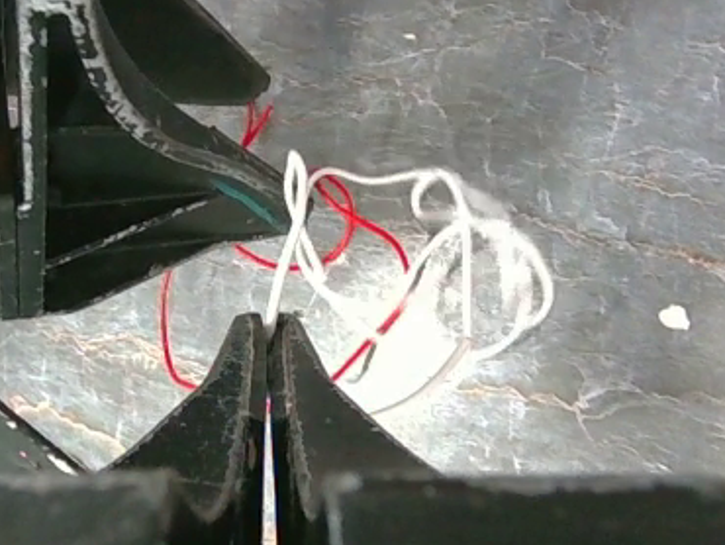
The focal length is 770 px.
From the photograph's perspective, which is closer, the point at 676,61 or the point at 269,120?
the point at 676,61

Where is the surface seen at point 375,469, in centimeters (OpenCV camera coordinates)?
(0.1, 2.0, 8.0)

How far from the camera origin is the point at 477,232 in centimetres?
23.3

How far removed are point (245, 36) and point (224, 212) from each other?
9.9cm

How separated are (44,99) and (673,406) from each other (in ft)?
0.572

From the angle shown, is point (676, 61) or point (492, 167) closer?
point (676, 61)

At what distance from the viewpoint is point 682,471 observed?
0.211m

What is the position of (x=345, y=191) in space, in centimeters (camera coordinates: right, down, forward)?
(-0.6, -2.7, 25.0)

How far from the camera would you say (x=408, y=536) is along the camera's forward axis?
0.033 m

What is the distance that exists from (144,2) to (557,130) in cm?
12.0

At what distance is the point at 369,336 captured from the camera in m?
0.247

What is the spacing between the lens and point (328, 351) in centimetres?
25.3

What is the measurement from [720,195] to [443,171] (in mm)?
74

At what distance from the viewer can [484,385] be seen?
232 millimetres

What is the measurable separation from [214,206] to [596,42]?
0.116 meters

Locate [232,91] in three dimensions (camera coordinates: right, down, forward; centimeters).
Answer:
(-4.1, -5.6, 23.3)

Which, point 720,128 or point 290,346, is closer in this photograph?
point 290,346

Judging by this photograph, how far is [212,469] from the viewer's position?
0.079 meters

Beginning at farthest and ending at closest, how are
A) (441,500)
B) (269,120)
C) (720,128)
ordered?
(269,120), (720,128), (441,500)

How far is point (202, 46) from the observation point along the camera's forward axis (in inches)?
8.40

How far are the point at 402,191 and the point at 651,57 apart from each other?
3.09 inches

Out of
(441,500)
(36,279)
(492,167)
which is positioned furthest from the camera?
(492,167)

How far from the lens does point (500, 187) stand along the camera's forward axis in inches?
9.04
